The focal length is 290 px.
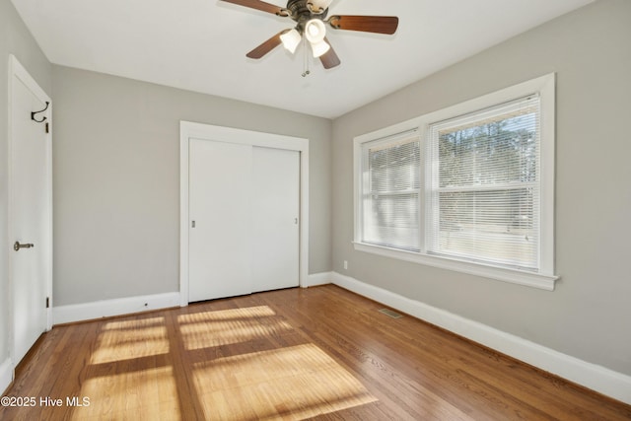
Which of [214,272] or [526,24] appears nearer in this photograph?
[526,24]

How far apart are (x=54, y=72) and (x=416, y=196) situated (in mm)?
3968

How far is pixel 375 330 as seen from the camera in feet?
9.41

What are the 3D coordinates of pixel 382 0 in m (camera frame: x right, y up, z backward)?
(0.45, 1.42, -1.97)

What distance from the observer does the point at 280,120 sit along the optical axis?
4191 mm

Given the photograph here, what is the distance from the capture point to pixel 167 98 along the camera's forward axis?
3414 millimetres

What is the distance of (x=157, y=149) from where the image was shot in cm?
337

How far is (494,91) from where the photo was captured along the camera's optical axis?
250cm

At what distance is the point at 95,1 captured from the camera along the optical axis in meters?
2.02

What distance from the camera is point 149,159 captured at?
3.33m

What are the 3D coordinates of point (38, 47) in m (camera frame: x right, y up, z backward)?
(-2.45, 1.44, -2.58)

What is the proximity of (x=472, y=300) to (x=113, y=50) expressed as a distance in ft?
13.1

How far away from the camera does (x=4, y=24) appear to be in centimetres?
194

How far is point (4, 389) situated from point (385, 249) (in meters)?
3.43

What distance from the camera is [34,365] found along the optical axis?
220cm

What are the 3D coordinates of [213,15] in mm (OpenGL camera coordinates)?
(-755, 1444, -2152)

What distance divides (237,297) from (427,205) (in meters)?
2.66

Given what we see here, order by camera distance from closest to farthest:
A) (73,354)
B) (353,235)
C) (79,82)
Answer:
(73,354), (79,82), (353,235)

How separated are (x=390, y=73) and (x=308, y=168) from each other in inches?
71.8

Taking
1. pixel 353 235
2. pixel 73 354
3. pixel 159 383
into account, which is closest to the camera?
pixel 159 383

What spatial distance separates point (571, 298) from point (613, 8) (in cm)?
194

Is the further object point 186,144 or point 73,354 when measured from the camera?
point 186,144

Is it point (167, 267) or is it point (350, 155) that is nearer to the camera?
point (167, 267)
